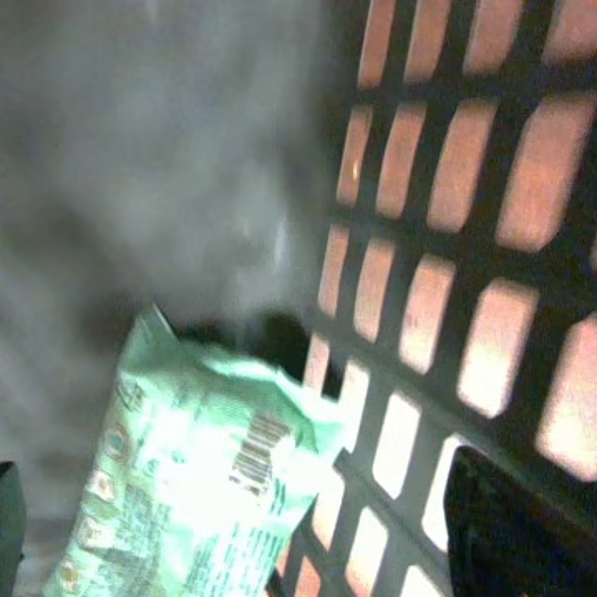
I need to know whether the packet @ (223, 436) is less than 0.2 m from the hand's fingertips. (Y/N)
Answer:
Y
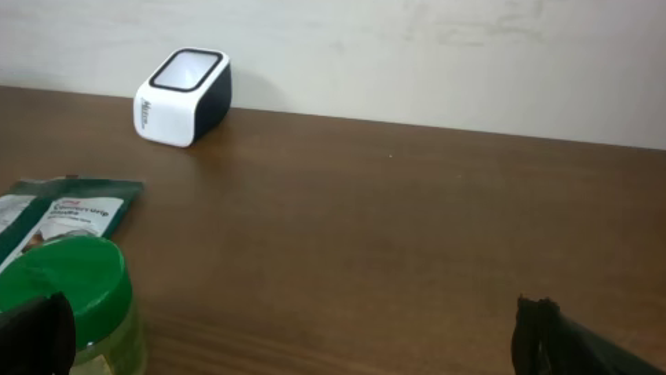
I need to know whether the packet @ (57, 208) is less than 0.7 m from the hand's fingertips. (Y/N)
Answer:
Y
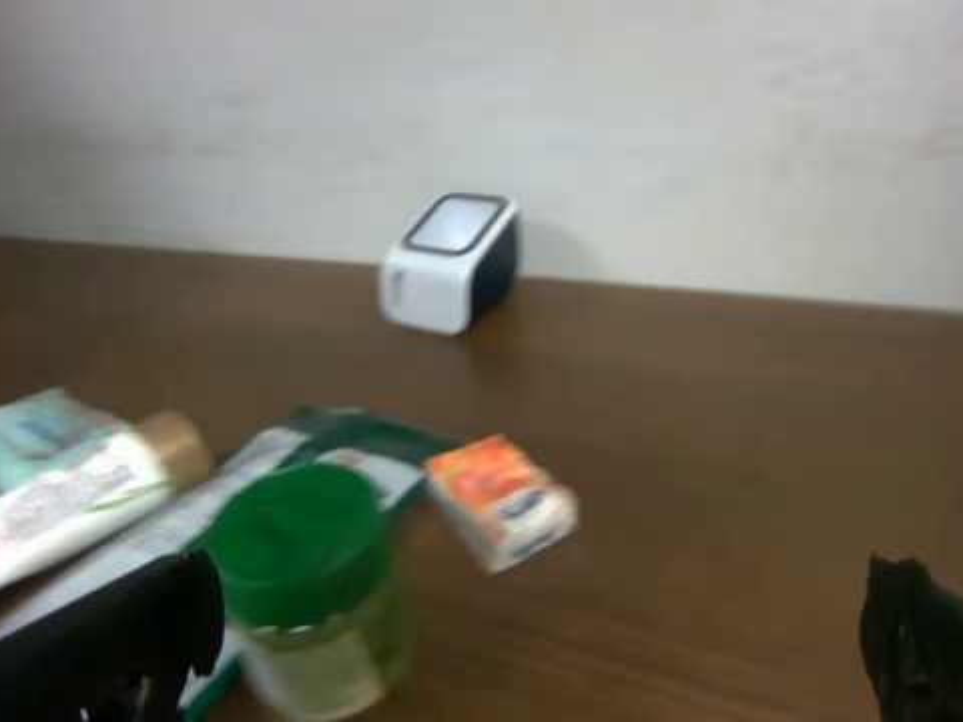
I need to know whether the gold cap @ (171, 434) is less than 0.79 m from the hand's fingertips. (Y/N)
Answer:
Y
